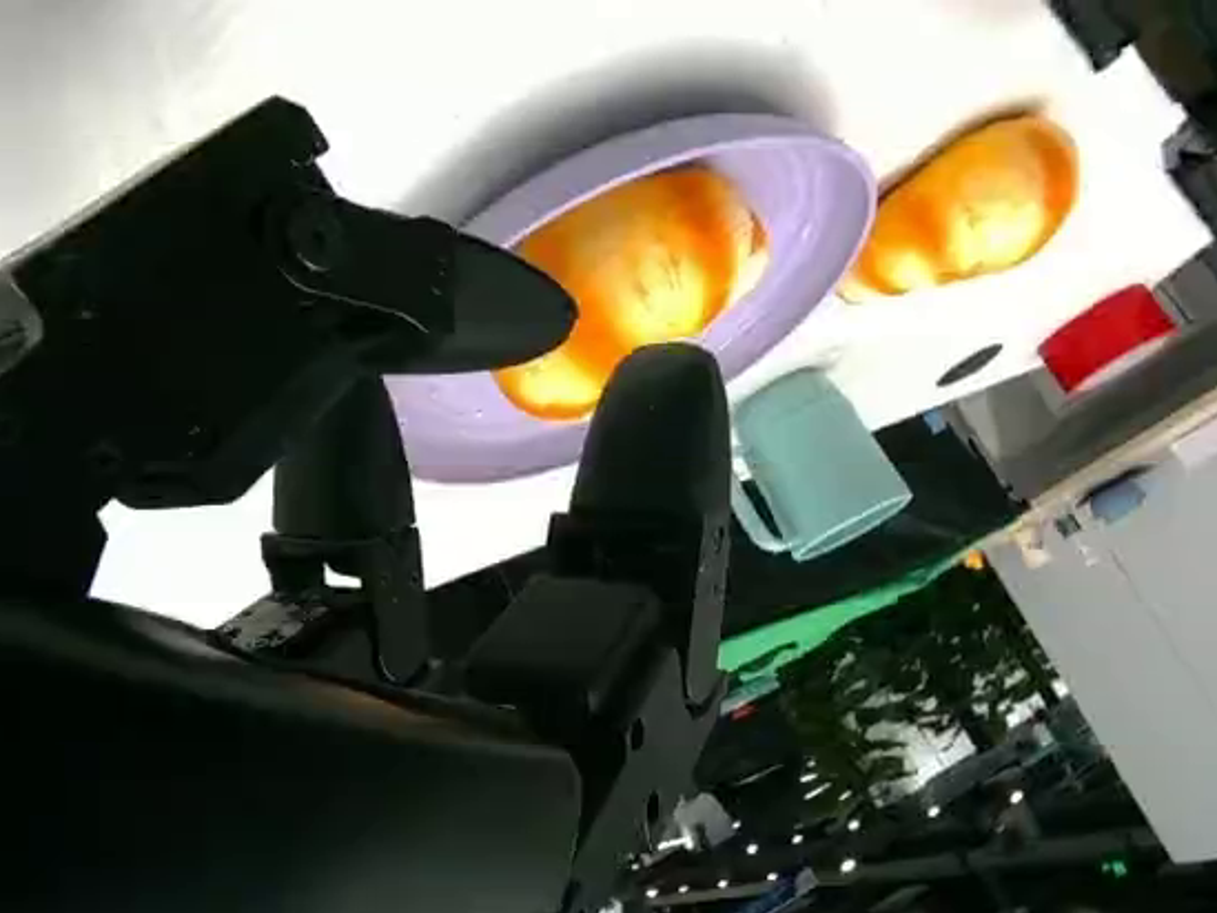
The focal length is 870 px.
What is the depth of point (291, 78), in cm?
18.4
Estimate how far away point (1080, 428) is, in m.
1.970
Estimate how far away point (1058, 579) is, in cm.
252.5
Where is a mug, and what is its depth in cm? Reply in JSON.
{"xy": [830, 486], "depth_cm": 49.1}
